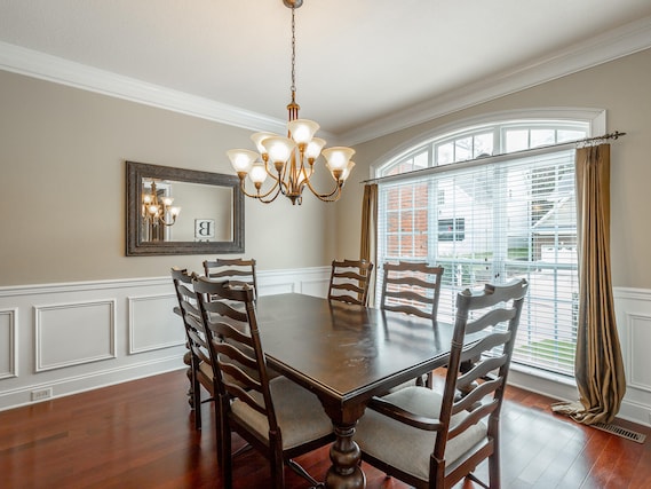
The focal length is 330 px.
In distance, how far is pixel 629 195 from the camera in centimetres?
236

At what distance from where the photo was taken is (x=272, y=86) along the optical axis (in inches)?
124

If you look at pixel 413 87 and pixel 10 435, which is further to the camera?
pixel 413 87

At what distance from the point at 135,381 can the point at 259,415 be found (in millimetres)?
2120

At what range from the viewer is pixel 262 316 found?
219 cm

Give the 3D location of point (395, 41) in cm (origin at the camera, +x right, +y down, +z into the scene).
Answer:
(51, -149, 245)

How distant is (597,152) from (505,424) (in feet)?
6.65

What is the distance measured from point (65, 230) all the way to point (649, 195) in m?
4.38

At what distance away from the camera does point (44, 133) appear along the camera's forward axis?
2634 millimetres

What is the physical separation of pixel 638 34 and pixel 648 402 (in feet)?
8.22

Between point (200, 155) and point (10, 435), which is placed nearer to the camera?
point (10, 435)

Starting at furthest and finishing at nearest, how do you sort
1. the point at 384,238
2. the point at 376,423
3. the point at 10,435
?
the point at 384,238 > the point at 10,435 > the point at 376,423

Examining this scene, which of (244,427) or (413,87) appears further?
(413,87)

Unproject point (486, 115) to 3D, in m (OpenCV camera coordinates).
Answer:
(1.49, -1.20, 3.11)

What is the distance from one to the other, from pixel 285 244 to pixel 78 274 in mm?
2140

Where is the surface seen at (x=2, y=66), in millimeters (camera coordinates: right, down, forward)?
(-2436, -1337, 2467)

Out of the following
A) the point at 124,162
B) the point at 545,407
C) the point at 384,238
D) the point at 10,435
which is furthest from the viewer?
the point at 384,238

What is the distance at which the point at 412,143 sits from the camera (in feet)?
12.3

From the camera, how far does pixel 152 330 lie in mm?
3178

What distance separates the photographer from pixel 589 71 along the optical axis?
255 centimetres

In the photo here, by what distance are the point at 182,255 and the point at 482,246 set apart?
2.95 meters

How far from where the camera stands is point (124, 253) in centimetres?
302

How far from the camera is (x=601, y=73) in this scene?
250 centimetres
